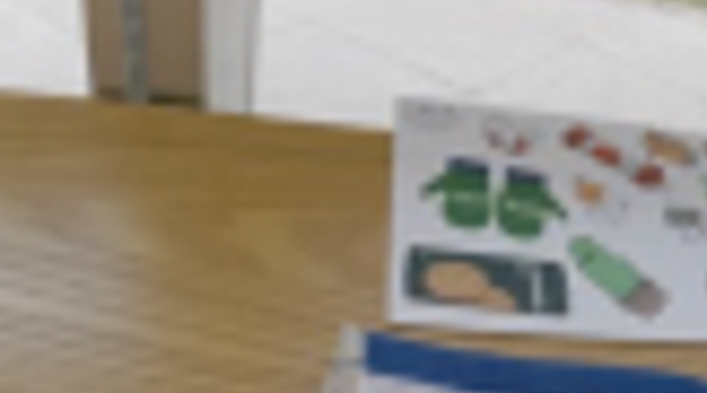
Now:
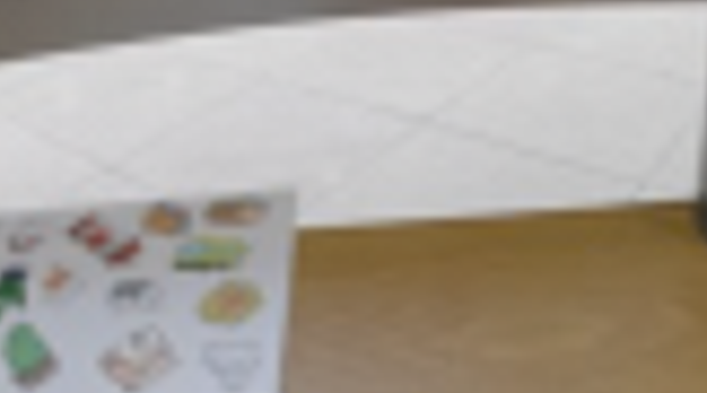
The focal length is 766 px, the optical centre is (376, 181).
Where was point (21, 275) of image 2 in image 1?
[538, 180]
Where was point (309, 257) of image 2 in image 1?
out of view
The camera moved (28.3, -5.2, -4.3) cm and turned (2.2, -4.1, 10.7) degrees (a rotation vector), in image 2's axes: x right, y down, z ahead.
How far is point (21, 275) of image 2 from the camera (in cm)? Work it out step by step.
Match in image 1: (538, 180)
Lens distortion: too large to triangulate
Depth: about 37.2 cm
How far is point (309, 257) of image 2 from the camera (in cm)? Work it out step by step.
Match in image 1: out of view, so can't triangulate
Depth: about 36.7 cm
